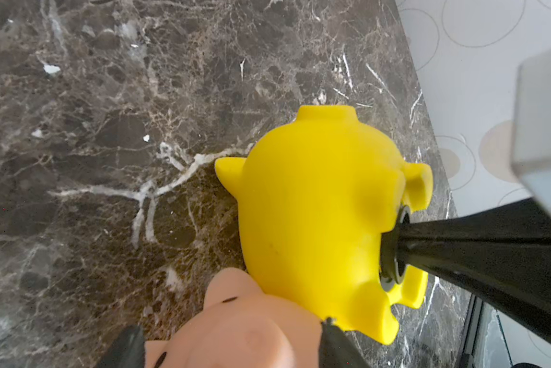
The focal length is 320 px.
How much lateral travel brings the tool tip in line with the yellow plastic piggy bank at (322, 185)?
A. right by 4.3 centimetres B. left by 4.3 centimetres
A.
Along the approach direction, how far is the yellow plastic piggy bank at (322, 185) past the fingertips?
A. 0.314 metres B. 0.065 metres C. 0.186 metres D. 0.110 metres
B.
